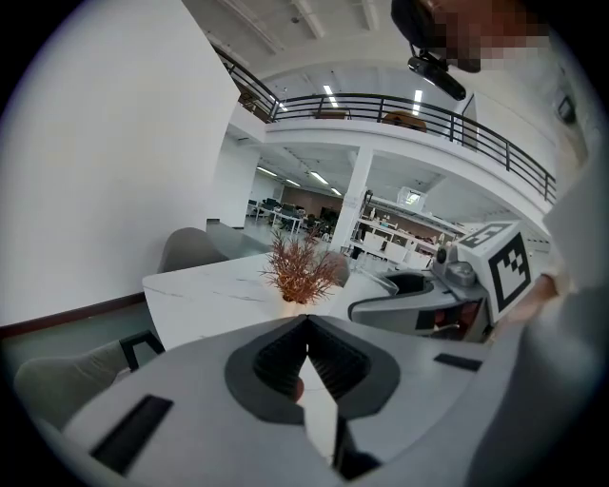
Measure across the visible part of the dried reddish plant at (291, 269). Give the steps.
Physical size ≈ 14.0 cm
Endpoints: (274, 285), (314, 251)
Size in the image = sqrt((314 - 274)^2 + (285 - 251)^2) = 52 px
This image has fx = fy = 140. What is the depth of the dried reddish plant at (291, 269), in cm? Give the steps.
Depth = focal length * physical size / size in the image = 140 * 14.0 / 52 = 37.7 cm
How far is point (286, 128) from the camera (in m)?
2.592
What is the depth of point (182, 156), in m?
0.777
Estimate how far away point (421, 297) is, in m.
0.097
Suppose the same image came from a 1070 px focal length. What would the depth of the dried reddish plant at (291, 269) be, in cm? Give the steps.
Depth = focal length * physical size / size in the image = 1070 * 14.0 / 52 = 288.1 cm
